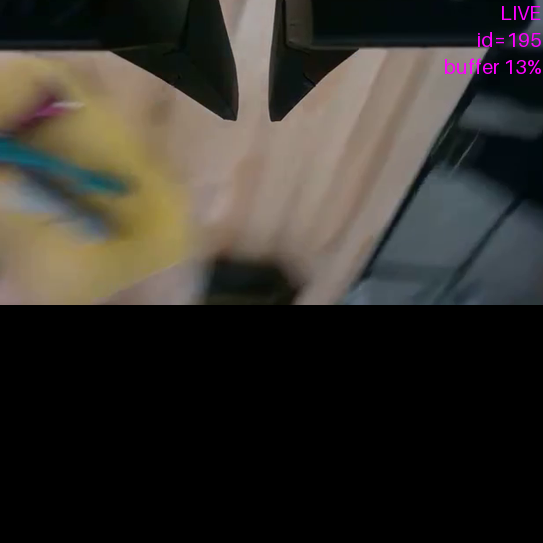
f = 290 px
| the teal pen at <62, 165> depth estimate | 31.5 cm. |
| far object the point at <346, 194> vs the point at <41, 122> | The point at <346, 194>. |
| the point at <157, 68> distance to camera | 6.8 cm. |
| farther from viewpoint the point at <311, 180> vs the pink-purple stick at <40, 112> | The point at <311, 180>. |
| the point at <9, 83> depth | 28.3 cm. |
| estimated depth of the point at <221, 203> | 39.4 cm. |
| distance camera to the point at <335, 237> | 46.7 cm. |
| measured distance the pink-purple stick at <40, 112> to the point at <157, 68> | 30.2 cm. |
